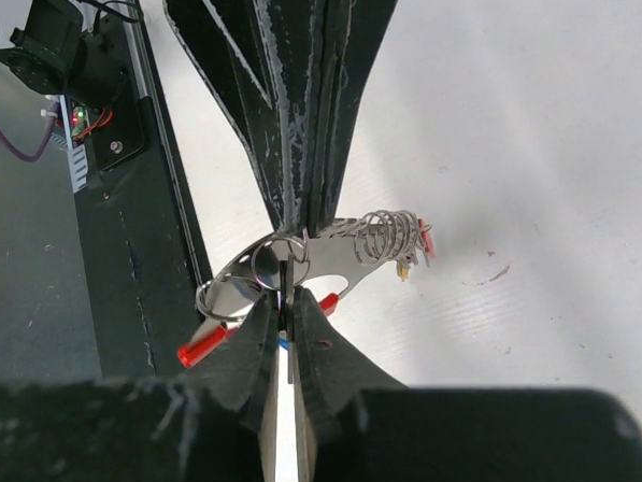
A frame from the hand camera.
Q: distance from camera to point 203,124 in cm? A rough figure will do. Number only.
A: 48
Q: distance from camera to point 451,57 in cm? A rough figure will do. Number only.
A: 40
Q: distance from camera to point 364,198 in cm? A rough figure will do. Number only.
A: 40
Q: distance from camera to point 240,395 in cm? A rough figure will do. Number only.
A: 7
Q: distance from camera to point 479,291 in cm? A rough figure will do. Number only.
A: 36
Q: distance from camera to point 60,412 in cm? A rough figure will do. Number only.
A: 3
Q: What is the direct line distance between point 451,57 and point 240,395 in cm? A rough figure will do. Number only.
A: 40
